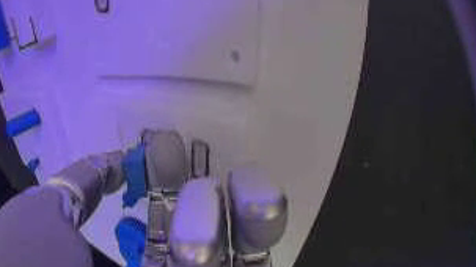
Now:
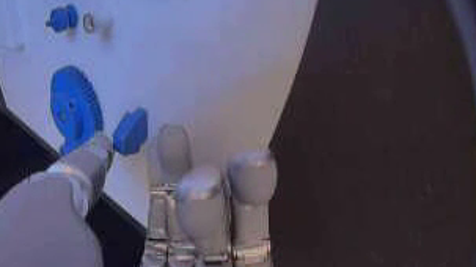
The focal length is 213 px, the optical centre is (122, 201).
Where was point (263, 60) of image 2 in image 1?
[281, 247]
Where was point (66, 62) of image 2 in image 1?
[129, 214]
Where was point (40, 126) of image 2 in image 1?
[94, 241]
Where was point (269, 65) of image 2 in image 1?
[285, 249]
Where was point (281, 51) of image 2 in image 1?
[292, 244]
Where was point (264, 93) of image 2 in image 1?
[281, 261]
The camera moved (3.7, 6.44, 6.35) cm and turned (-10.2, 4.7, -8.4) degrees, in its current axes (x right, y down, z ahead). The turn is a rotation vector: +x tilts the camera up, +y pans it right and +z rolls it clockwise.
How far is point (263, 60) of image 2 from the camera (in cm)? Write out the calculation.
In image 1: (281, 247)
Lens distortion: too large to triangulate
Estimated depth ≈ 6.9 cm
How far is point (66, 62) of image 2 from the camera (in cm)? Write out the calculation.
In image 1: (129, 214)
Lens distortion: too large to triangulate
Estimated depth ≈ 16.1 cm
